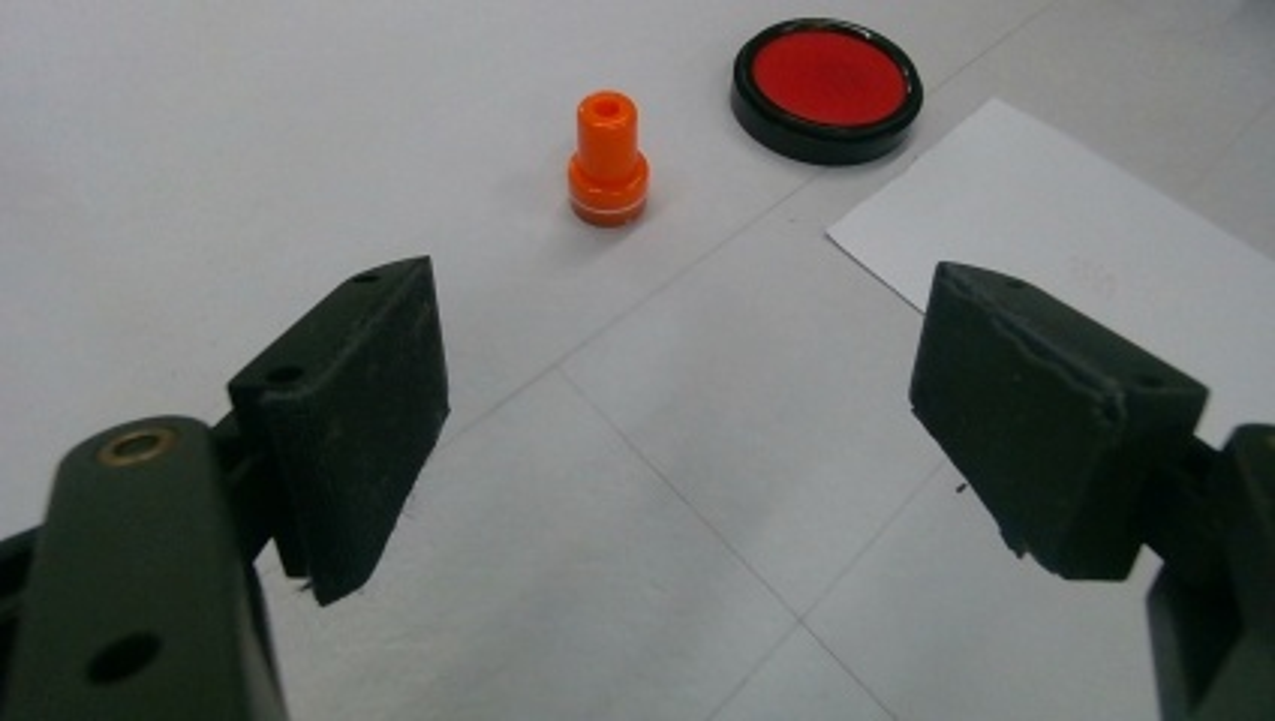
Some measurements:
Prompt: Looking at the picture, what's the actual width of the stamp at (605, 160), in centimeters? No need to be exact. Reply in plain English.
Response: From the image, the width of the stamp at (605, 160) is estimated at 2cm.

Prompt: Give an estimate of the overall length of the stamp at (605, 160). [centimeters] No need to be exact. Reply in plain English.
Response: The longest visible dimension of the stamp at (605, 160) is 4cm.

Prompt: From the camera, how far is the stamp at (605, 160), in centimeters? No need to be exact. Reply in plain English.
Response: The camera is separated from the stamp at (605, 160) by 19cm.

